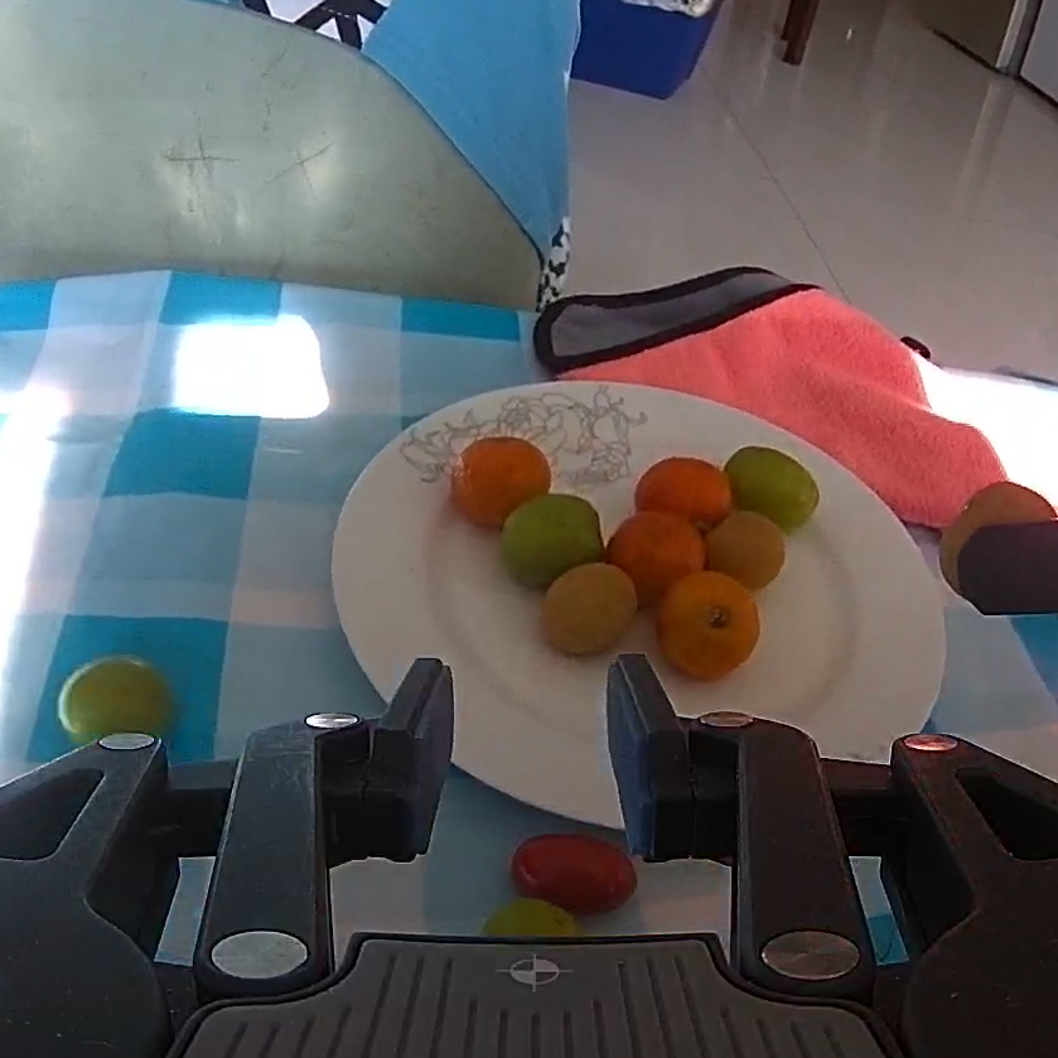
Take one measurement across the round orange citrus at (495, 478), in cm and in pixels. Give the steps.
Physical size: about 3.4 cm
Endpoints: (456, 509), (536, 446)
Size in pixels = sqrt((536 - 456)^2 + (509 - 446)^2) = 102 px
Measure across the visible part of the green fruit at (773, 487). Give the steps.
Physical size: about 3.7 cm
Endpoints: (726, 463), (816, 509)
Size in pixels = sqrt((816 - 726)^2 + (509 - 463)^2) = 101 px
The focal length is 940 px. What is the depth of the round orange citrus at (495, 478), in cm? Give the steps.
Depth = focal length * physical size / size in pixels = 940 * 3.4 / 102 = 31.3 cm
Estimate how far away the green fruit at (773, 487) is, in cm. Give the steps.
Depth = focal length * physical size / size in pixels = 940 * 3.7 / 101 = 34.4 cm
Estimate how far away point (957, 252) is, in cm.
145.8
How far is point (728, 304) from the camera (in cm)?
42.8
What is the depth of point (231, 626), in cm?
28.1
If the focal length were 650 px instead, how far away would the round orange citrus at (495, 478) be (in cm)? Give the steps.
Depth = focal length * physical size / size in pixels = 650 * 3.4 / 102 = 21.7 cm
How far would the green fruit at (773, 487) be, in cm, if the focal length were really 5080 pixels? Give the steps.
Depth = focal length * physical size / size in pixels = 5080 * 3.7 / 101 = 186.1 cm
